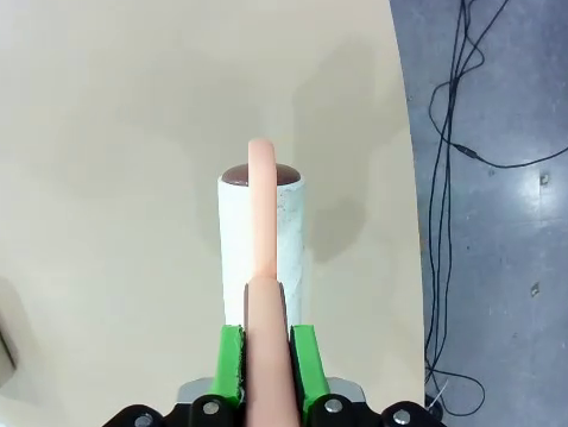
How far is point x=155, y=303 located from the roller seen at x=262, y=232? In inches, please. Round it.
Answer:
It comes to 9 inches.
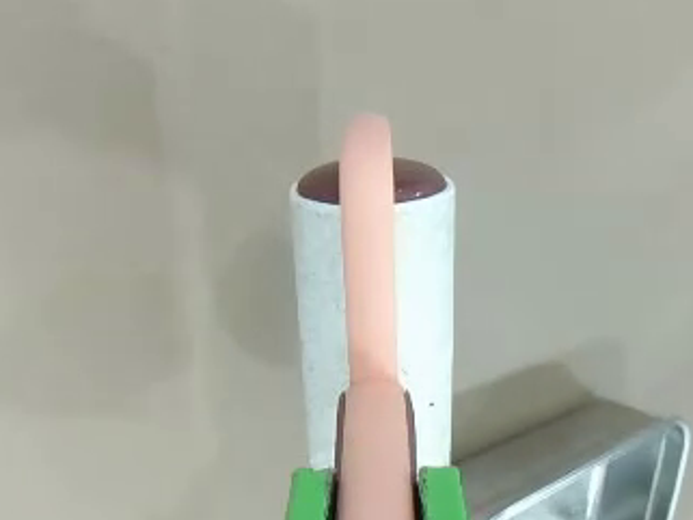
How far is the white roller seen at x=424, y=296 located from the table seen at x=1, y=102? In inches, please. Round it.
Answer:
It comes to 5 inches.
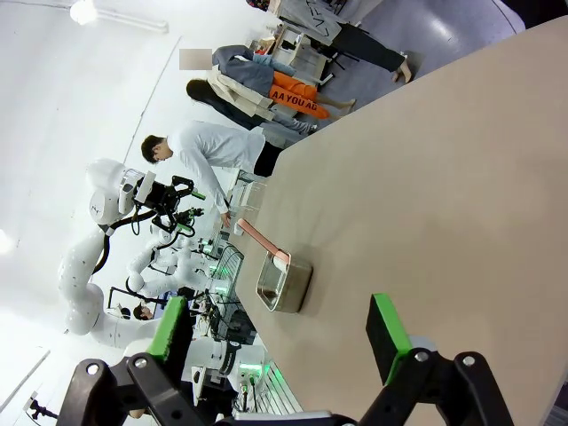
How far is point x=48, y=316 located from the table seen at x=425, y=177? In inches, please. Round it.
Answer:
It comes to 200 inches.
